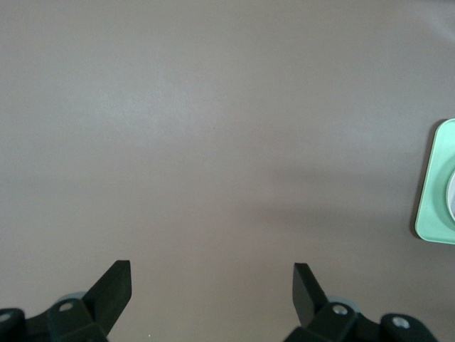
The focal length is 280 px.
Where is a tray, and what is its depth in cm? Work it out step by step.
Pixel: (434, 185)
Edge pixels: (434, 135), (434, 241)
Size in pixels = 241 − 135 = 106 px
Physical size ≈ 23.2 cm
Depth = focal length × physical size / size in pixels = 280 × 23.2 / 106 = 61.3 cm
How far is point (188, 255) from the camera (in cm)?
62.3
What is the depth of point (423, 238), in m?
0.595
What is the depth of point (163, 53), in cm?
56.9
